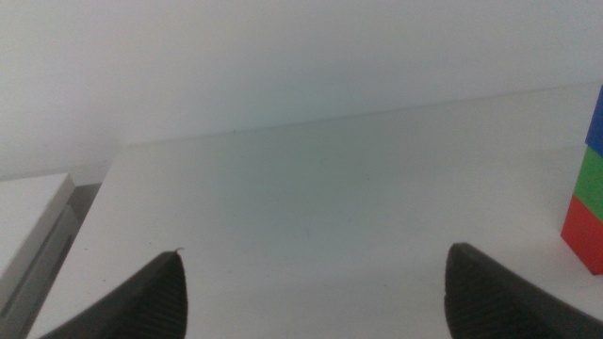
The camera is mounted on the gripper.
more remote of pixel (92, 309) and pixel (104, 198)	Pixel (104, 198).
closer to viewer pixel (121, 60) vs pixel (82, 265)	Pixel (82, 265).
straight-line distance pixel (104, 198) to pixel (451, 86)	20 inches.
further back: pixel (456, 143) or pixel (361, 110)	Pixel (361, 110).
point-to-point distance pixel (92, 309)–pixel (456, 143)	21 inches.
